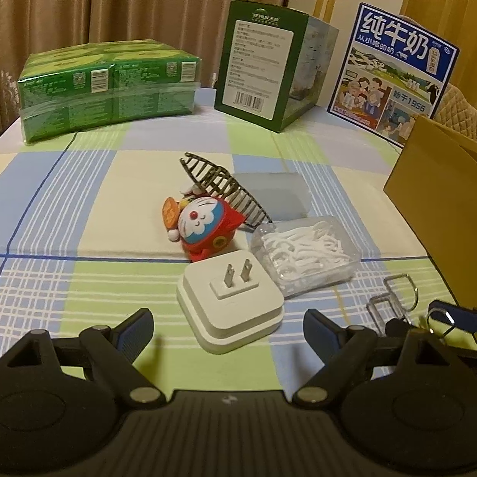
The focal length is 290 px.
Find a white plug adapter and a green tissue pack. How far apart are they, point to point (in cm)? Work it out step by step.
White plug adapter: at (231, 304), depth: about 17.3 cm
Green tissue pack: at (106, 92), depth: about 31.4 cm
Gap across the image: about 28.8 cm
Depth gap = 31.4 - 17.3 = 14.1 cm
Straight-line distance = sqrt(gap across the image^2 + depth gap^2) = sqrt(28.8^2 + 14.1^2) = 32.1 cm
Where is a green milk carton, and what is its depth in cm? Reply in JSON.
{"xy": [263, 65], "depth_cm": 36.1}
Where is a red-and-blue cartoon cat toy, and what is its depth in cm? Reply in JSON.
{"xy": [202, 226], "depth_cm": 20.1}
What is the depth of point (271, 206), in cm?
25.9
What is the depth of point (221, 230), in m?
0.20
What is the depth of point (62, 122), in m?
0.31
